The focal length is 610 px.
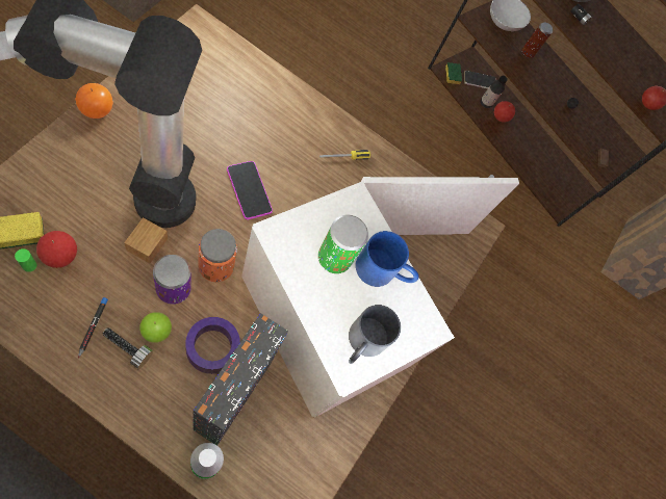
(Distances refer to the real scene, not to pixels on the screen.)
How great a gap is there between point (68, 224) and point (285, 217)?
1.715 feet

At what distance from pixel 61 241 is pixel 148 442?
1.445ft

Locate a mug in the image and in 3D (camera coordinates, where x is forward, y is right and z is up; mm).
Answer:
[375, 330], at (1094, 76, -145)

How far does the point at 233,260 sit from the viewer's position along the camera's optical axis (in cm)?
128.0

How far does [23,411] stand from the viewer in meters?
1.74

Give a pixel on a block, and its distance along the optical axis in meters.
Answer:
[146,240], 1.308 meters

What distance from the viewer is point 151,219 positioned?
1341 mm

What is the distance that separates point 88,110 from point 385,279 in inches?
31.65

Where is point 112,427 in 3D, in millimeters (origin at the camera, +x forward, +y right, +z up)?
(1195, -431, -349)

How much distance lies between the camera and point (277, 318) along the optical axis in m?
1.22

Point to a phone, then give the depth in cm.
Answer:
[249,190], 144.4 cm

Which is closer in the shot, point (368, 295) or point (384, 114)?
point (368, 295)

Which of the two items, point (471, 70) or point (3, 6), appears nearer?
point (3, 6)

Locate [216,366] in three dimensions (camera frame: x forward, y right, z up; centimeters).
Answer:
(123.4, -23.5, -23.7)

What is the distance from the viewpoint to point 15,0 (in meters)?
2.25

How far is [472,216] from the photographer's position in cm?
143.2

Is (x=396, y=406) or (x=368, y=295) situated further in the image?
(x=396, y=406)

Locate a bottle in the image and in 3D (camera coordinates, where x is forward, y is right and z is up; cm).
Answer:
[206,461], at (106.5, -22.0, -36.9)

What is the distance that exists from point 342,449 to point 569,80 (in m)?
1.68

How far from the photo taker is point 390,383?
1346mm

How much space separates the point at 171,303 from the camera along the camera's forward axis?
1301 mm
